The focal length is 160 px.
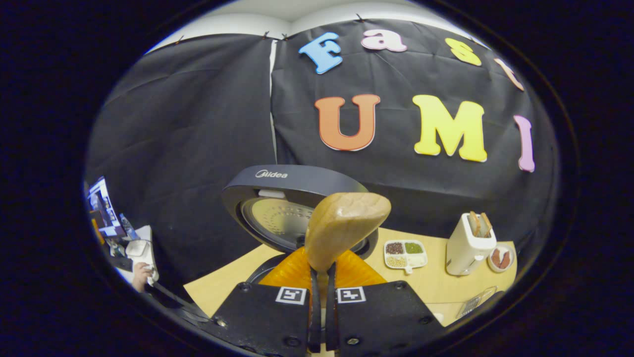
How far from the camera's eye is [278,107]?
0.77m

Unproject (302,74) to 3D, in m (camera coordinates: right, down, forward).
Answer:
(-0.092, -0.670, 0.686)

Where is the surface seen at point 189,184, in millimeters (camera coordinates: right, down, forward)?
(-753, 18, 698)

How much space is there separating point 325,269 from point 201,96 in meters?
1.04

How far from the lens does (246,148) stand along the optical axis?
2.570 ft

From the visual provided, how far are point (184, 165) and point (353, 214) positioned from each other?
0.98m

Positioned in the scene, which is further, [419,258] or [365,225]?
[419,258]

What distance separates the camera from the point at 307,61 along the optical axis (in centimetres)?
64.3

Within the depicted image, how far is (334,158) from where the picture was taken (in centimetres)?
75.3

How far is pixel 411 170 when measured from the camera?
0.60 metres

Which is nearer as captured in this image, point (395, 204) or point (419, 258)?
point (419, 258)

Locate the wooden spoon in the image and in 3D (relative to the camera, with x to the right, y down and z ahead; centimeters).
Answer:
[342, 225], at (1.1, 2.4, 7.4)

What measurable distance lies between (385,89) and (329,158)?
1.556 ft

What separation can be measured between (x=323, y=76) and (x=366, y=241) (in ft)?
2.79

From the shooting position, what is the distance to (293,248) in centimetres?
25.8

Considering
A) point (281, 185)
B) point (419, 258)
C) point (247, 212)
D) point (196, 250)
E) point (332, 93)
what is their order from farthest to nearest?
point (196, 250), point (332, 93), point (419, 258), point (247, 212), point (281, 185)

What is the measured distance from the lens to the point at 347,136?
696 mm

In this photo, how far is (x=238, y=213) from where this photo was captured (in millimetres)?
190
